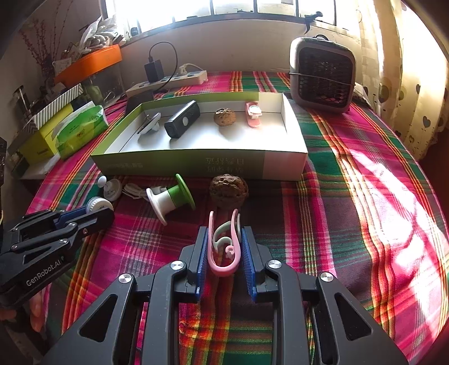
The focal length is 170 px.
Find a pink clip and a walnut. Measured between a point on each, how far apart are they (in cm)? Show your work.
Pink clip: at (224, 247), depth ≈ 11.2 cm
Walnut: at (229, 191), depth ≈ 12.8 cm
Gap across the image ≈ 3.8 cm
Depth gap = 12.8 - 11.2 = 1.6 cm
Distance = sqrt(gap across the image^2 + depth gap^2) = sqrt(3.8^2 + 1.6^2) = 4.1 cm
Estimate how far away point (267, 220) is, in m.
0.13
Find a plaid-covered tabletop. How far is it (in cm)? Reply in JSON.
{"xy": [350, 196], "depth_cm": 13.7}
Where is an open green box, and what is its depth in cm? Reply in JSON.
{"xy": [196, 166], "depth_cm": 15.7}
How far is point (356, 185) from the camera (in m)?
0.14
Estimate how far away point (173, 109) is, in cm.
25.9
